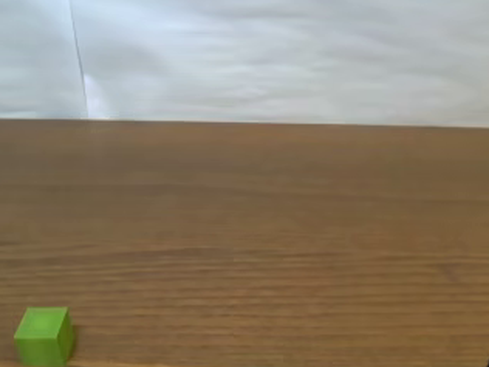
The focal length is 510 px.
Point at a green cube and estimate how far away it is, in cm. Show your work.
Pixel: (45, 335)
Edge pixels: (44, 308), (44, 366)
Size in pixels = 366 - 308 = 58 px
True size ~ 3.5 cm
Distance from the camera = focal length * true size / size in pixels = 510 * 3.5 / 58 = 30.8 cm
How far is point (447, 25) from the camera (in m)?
0.558
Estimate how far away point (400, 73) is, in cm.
59.1
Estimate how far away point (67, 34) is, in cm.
59.3
